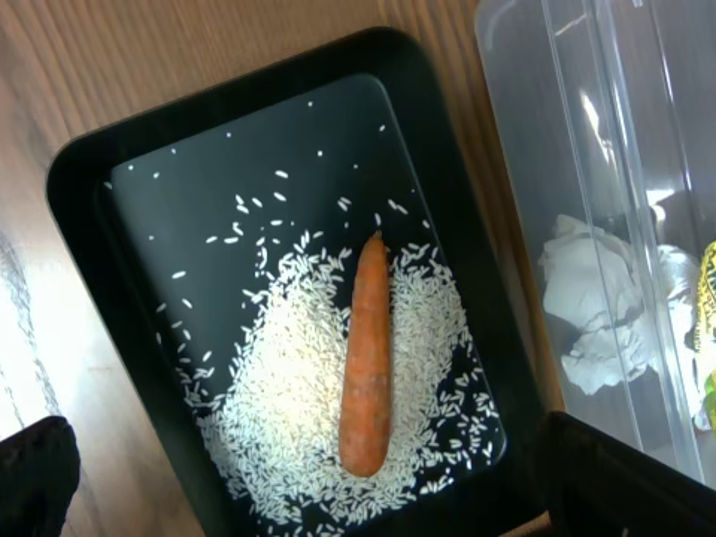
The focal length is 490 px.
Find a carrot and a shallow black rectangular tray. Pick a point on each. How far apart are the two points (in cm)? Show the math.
Carrot: at (367, 396), depth ≈ 25.6 cm
Shallow black rectangular tray: at (375, 64), depth ≈ 25.5 cm
Difference across the image ≈ 17.5 cm
Depth difference = 25.6 - 25.5 = 0.1 cm
Distance = sqrt(difference across the image^2 + depth difference^2) = sqrt(17.5^2 + 0.1^2) = 17.5 cm
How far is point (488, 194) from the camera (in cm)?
28.3
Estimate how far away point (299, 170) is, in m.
0.26
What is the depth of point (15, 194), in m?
0.25
